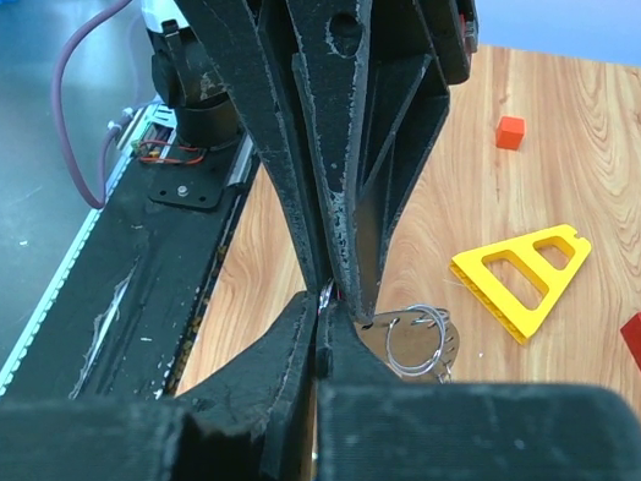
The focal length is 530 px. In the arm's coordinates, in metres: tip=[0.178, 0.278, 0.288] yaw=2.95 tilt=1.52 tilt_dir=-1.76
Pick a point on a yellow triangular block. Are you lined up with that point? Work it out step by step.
Yellow triangular block: pixel (520, 320)
Where the gripper would land if it went straight down: (320, 307)
Offset right in the image ≈ 0.178 m
Offset up in the image ≈ 0.142 m, after correcting for the viewing angle (in raw pixels, the point is below the landing spot)
Image right, in the arm's axes = (cos(yaw), sin(yaw)) = (cos(2.95), sin(2.95)) = (-0.982, 0.190)
Image up, in the arm's axes = (-sin(yaw), cos(yaw)) = (-0.190, -0.982)
Move = offset right × image right + offset up × image up = 0.178 × (-0.982, 0.190) + 0.142 × (-0.190, -0.982) = (-0.202, -0.106) m
Target = tip + move = (0.178, 0.278) + (-0.202, -0.106) = (-0.024, 0.172) m
Distance to move = √((-0.202)² + (-0.106)²) = 0.228 m
Lined up (within 0.02 m)? 0.228 ≥ 0.02, so no
